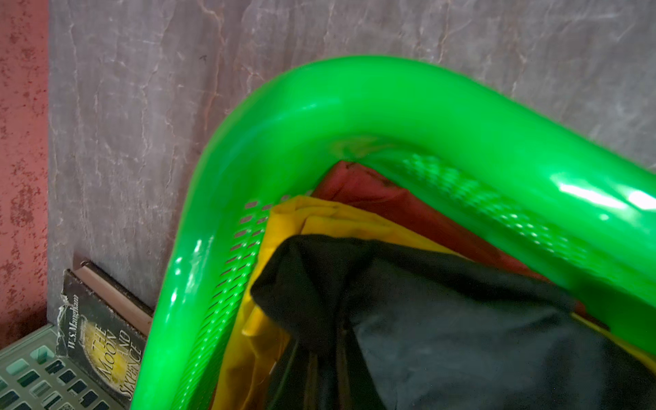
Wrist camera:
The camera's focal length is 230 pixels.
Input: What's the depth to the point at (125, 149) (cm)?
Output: 22.6 centimeters
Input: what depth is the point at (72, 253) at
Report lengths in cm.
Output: 29.2 centimeters
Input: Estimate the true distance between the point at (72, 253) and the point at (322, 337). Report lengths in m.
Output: 0.386 meters
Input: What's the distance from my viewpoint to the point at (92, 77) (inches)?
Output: 8.6 inches
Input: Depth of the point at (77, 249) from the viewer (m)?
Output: 0.287 meters
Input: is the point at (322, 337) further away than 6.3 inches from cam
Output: no
